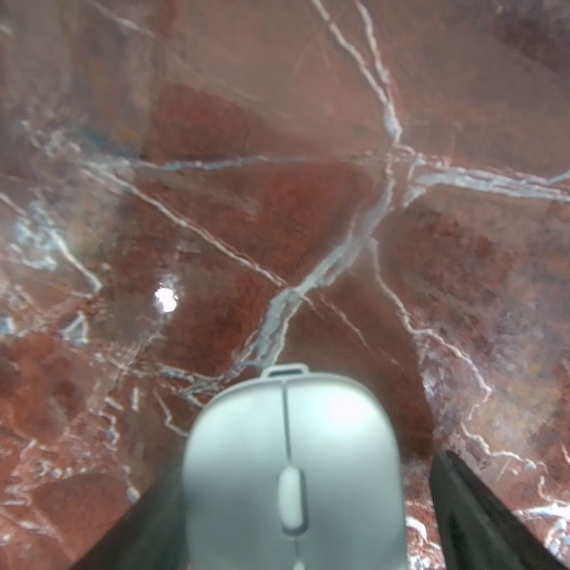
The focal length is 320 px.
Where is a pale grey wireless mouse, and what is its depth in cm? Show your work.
Location: (294, 428)
Edge pixels: (182, 466), (400, 466)
Span in the image = 400 - 182 = 218 px
True span ≈ 5.2 cm
Depth = focal length · true span / span in the image = 320 · 5.2 / 218 = 7.6 cm
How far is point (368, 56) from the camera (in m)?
0.071
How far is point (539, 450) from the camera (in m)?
0.103
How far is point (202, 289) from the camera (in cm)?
8.3
